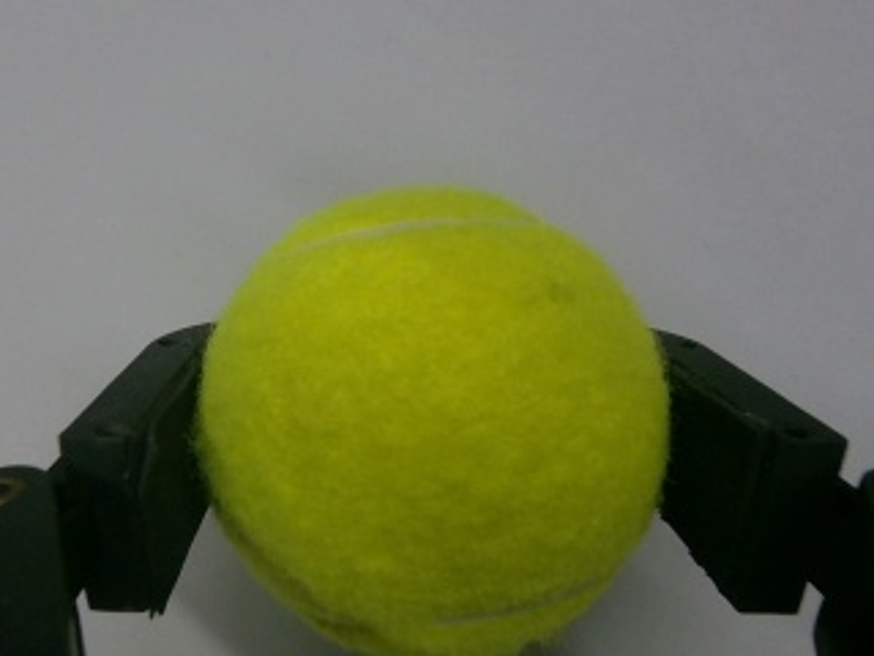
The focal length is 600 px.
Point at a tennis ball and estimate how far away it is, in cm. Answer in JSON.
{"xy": [432, 438], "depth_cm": 6.2}
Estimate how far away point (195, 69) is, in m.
0.163
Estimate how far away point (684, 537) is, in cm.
8.2
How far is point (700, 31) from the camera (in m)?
0.169
